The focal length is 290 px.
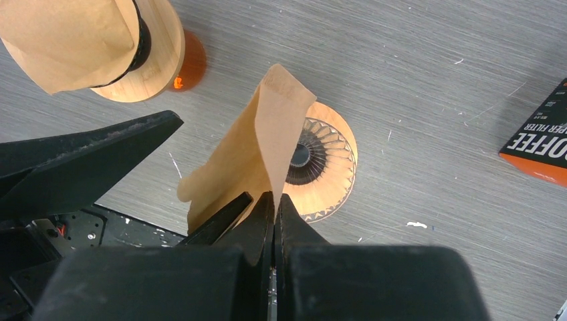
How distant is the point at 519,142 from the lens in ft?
1.310

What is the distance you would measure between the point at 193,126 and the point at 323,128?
232 millimetres

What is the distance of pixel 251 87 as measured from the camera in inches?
16.72

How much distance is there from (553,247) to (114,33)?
0.669 m

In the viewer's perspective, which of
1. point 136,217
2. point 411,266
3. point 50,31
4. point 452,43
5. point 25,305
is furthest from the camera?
point 136,217

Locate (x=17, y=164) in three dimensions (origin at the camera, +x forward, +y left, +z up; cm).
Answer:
(10.5, 9.6, 0.0)

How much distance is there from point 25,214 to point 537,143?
511 millimetres

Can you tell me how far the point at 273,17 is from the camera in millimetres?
402

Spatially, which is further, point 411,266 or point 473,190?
point 473,190

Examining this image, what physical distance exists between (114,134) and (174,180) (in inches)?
13.56

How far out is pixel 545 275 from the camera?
46.4cm

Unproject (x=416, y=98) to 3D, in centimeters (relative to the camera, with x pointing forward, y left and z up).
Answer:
(41.6, -19.7, 9.5)

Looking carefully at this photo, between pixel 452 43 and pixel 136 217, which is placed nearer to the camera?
pixel 452 43

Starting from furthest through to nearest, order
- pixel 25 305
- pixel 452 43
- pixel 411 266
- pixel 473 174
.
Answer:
pixel 473 174, pixel 452 43, pixel 25 305, pixel 411 266

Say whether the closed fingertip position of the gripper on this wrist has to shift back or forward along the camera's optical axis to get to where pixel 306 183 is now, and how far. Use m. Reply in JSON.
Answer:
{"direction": "forward", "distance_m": 0.154}

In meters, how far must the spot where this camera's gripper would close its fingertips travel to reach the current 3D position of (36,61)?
0.222

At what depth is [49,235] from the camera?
0.145m

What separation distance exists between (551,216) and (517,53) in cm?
25.6

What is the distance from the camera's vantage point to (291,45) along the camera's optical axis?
16.09 inches

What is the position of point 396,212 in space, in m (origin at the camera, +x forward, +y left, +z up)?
(0.453, -0.184, -0.076)

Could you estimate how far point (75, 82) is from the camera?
225 millimetres

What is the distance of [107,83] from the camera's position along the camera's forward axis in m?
0.221

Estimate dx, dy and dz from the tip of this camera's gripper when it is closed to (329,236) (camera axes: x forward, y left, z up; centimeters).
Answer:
(31.7, -8.4, -9.8)

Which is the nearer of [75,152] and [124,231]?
[75,152]

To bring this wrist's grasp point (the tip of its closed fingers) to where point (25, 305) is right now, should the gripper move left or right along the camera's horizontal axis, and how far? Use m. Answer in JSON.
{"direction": "left", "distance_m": 0.089}

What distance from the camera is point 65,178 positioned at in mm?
122

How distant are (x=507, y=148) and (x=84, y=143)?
0.506 metres
